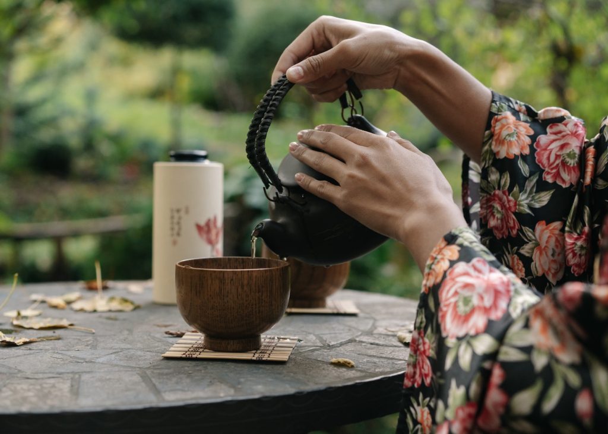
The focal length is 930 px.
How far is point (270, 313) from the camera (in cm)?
87.4
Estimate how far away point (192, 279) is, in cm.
86.1
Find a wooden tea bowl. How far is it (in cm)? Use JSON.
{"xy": [232, 299], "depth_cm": 85.4}
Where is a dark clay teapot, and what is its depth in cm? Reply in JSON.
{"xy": [299, 206], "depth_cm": 89.1}
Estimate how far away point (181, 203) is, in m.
1.164
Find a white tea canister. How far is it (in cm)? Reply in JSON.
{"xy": [184, 216], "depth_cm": 116.4}
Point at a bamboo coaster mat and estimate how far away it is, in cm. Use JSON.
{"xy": [260, 354], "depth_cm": 88.0}
